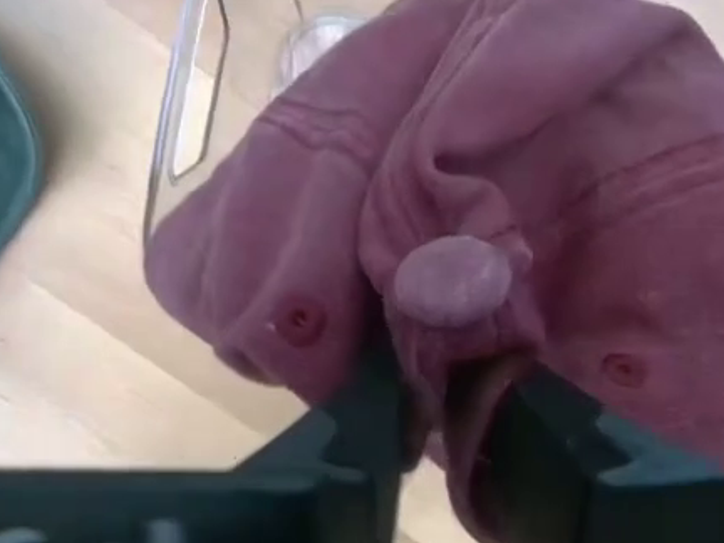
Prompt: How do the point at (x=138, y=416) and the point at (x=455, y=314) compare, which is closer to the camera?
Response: the point at (x=455, y=314)

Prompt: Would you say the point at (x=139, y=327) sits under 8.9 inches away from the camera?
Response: no

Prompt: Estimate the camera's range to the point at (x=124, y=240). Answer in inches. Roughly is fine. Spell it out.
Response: twelve inches

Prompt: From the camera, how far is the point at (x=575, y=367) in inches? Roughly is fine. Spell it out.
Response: four inches

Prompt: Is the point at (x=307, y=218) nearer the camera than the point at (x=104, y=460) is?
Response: yes

